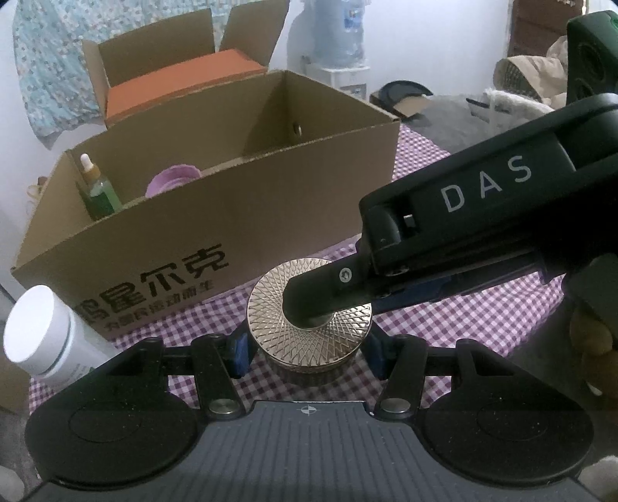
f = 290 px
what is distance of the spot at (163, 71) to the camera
approximately 23.4 inches
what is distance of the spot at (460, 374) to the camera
approximately 2.8 inches
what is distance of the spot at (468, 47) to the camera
approximately 64.1 inches
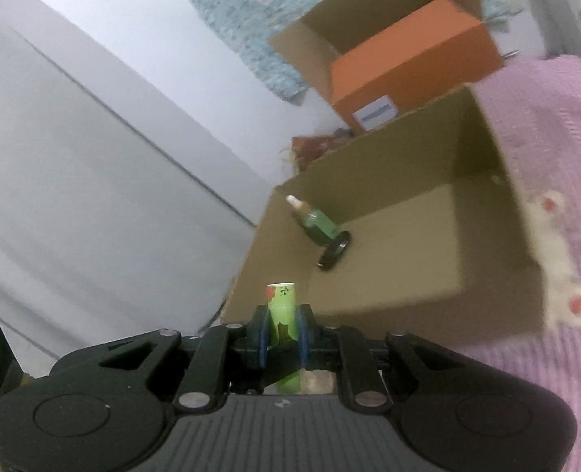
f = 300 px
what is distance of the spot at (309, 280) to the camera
approximately 16.9 inches
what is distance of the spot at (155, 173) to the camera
approximately 46.0 inches
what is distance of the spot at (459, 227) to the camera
approximately 11.5 inches
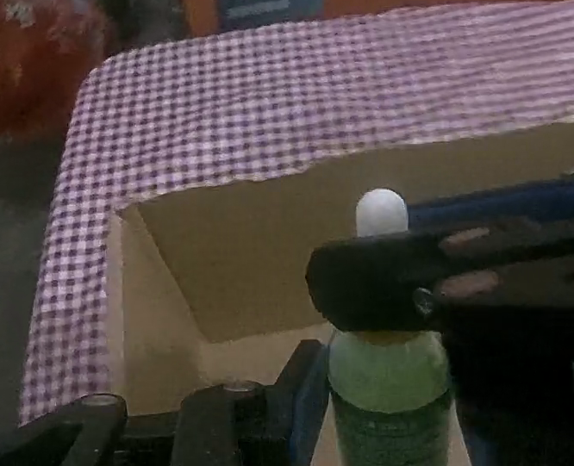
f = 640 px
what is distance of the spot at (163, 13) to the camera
approximately 45.6 inches
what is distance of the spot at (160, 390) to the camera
approximately 8.3 inches
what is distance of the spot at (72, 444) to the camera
approximately 3.5 inches
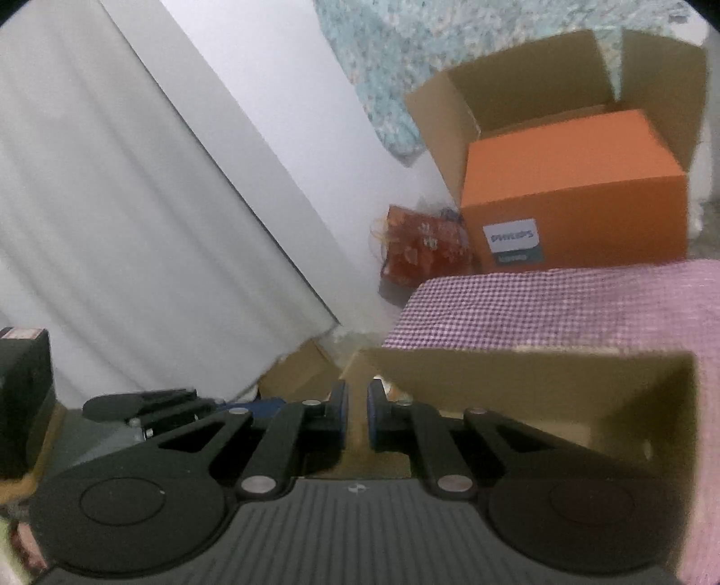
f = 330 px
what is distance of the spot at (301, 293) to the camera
approximately 51.4 inches
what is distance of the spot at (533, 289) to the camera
approximately 15.6 inches
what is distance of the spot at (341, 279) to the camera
approximately 45.5 inches
